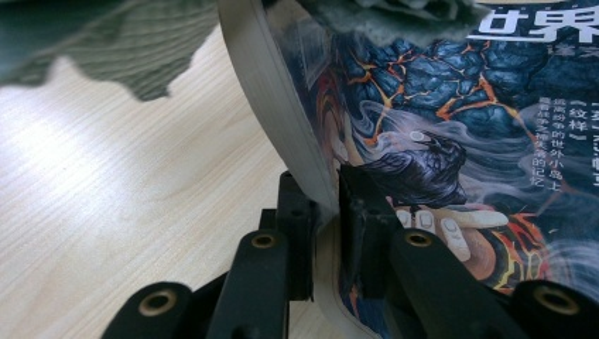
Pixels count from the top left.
The estimated depth of the spot at (311, 165) from the camera is 8 cm.
In this image, the depth of the glossy magazine near (437, 127) is roughly 16 cm.
From the spot at (206, 270) to the glossy magazine near (437, 127) it is 14 cm.
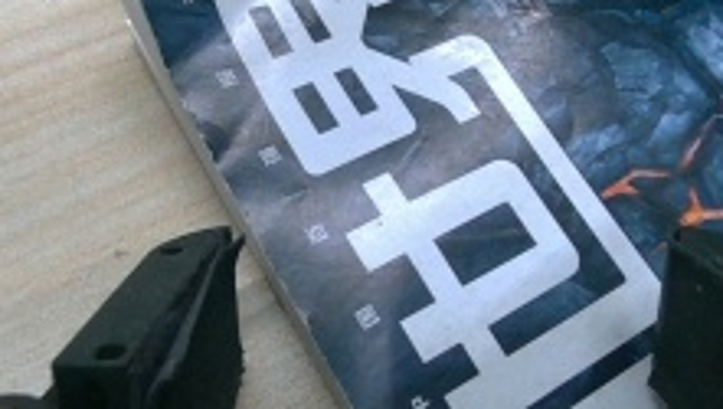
The estimated depth of the magazine near (685, 161) from the camera is 11 cm.
In this image, the depth of the spot at (217, 86) is roughly 10 cm.
From the spot at (73, 148) to the magazine near (685, 161) it is 10 cm.
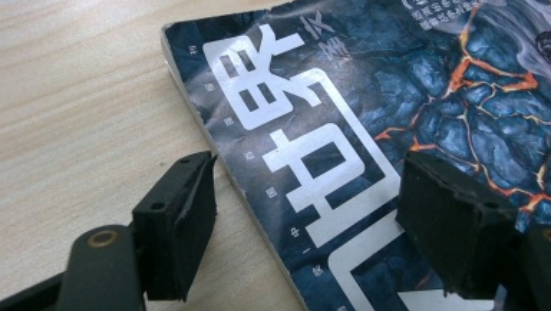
The estimated depth of the magazine near (409, 122) from the camera is 11 cm.
In this image, the depth of the spot at (137, 102) is roughly 12 cm.
From the spot at (462, 284) to the magazine near (409, 122) it is 6 cm.
